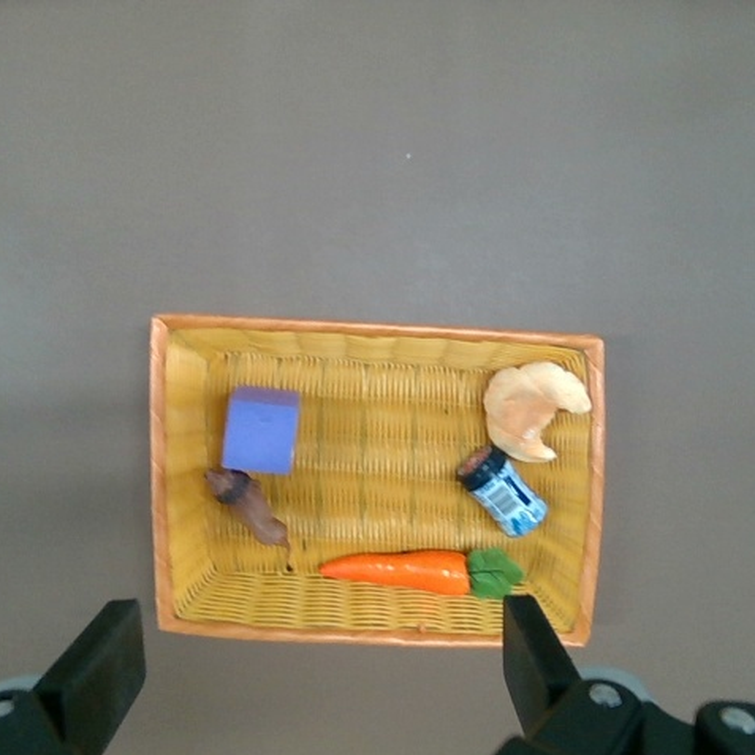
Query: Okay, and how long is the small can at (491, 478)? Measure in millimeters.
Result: 84 millimetres
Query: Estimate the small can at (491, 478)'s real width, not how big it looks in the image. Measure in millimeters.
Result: 42 millimetres
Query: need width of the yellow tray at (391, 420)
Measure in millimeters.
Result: 396 millimetres
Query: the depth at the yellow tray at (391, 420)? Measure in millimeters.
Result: 595 millimetres
